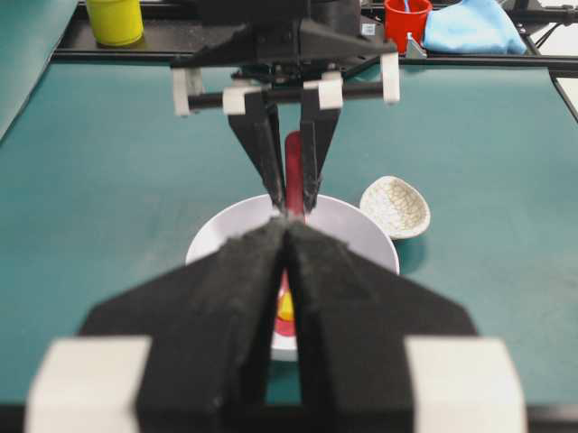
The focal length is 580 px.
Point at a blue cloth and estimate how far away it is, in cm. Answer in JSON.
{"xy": [474, 25], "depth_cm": 74.8}
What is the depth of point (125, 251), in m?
0.463
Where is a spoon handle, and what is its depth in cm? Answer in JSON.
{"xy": [295, 166], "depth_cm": 32.3}
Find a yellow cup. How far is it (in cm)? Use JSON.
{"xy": [114, 18], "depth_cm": 73.1}
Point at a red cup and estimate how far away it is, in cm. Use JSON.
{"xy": [406, 22], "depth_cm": 72.8}
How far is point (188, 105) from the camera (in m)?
0.318
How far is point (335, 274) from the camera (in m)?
0.076
